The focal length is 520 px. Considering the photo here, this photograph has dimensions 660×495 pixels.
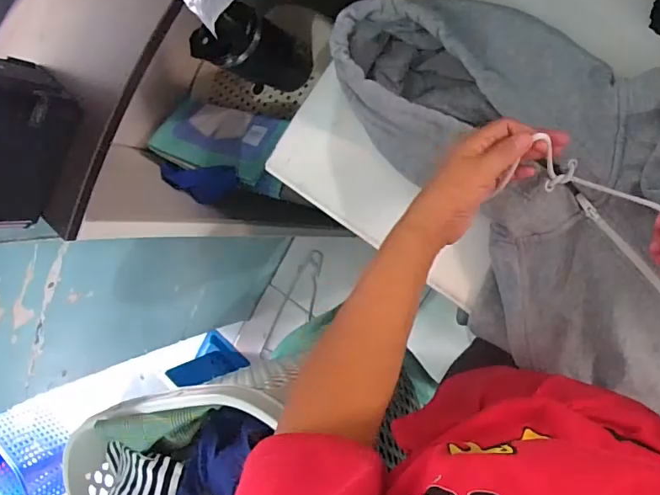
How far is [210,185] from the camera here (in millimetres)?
830

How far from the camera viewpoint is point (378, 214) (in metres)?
0.555

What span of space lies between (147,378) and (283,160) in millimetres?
800

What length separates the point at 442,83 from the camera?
1.697 ft

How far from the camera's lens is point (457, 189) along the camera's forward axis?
0.383 meters

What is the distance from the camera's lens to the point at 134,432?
0.535 metres

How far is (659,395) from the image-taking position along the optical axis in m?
0.435

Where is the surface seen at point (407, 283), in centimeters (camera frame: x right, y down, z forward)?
(5.8, 2.7, 38.5)

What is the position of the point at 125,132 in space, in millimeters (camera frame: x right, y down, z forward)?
(-379, -211, 867)

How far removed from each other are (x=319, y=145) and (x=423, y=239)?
0.241 meters

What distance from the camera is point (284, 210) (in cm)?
81.2

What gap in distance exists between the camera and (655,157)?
421 mm

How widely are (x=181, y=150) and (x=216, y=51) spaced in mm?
250

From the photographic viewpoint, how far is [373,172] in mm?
557

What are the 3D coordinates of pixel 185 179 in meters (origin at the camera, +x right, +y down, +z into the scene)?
(-0.248, -0.117, 0.842)
